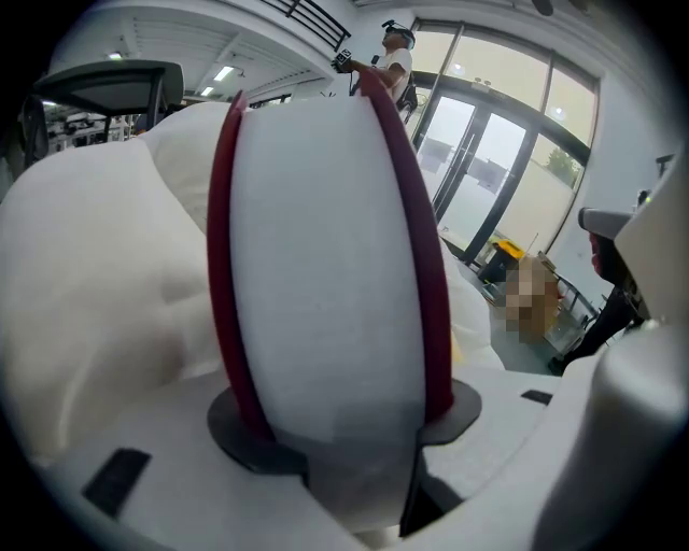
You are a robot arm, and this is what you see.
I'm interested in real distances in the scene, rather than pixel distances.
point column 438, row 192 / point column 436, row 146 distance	74 centimetres.
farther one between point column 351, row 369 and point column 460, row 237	Point column 460, row 237.
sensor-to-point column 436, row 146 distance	195 centimetres.
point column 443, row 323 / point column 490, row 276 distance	257 centimetres.
